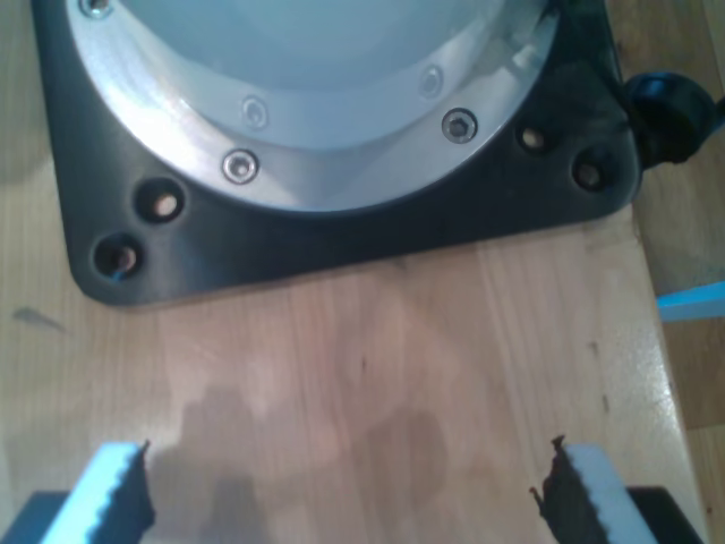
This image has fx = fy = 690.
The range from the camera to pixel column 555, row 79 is 165 mm.
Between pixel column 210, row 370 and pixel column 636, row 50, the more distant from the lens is pixel column 636, row 50.
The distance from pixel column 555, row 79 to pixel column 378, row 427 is 96 mm.
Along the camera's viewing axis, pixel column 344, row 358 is 179 mm out.
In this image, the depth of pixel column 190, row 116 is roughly 160 mm.
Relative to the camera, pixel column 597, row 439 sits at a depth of 179 mm.
